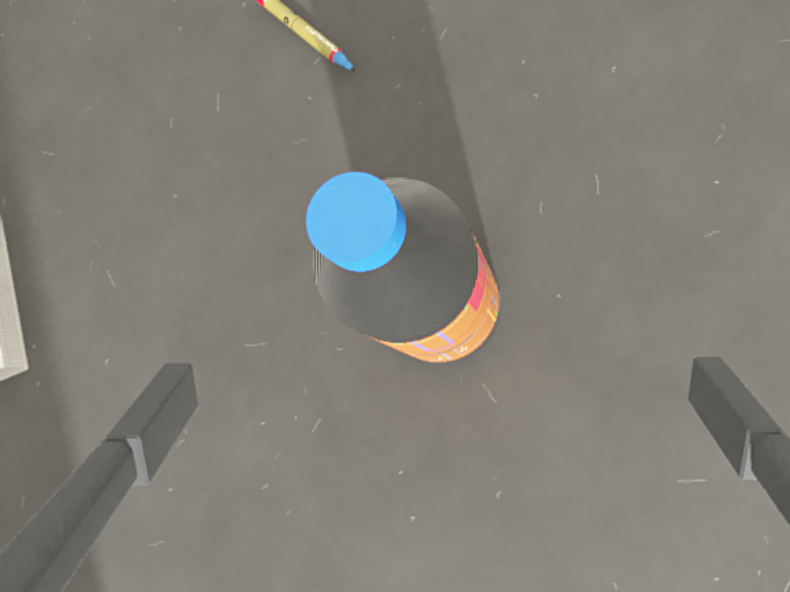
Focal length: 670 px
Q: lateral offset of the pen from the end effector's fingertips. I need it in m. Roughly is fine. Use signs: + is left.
0.09

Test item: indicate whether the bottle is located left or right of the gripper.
left

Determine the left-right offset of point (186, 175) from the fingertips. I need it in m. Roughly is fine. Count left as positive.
0.16

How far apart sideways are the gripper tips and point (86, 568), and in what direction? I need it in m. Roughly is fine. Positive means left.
0.20

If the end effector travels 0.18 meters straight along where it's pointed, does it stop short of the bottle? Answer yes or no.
no

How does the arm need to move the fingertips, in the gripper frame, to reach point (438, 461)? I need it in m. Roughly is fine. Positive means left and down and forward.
0.00, 0.15, 0.17

